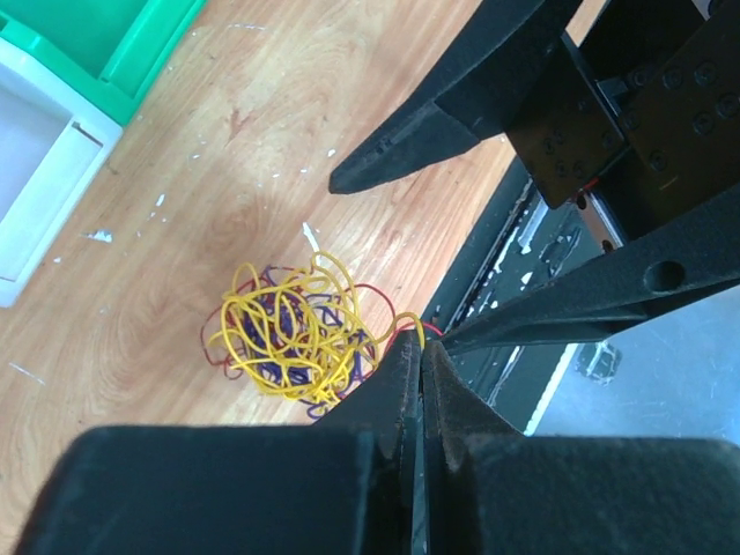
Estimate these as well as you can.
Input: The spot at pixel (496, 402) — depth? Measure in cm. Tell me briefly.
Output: That's 44.9 centimeters.
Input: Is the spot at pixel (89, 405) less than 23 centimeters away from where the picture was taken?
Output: Nope.
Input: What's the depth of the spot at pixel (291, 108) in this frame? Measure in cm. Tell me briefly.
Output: The depth is 37.9 centimeters.
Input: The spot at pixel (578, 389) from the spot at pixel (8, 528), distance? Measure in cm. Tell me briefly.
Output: Around 46.3 centimeters, point to point.
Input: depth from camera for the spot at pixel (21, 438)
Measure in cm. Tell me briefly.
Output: Estimated at 32.6 centimeters.
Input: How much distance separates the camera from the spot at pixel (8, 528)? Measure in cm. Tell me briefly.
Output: Approximately 32.6 centimeters.
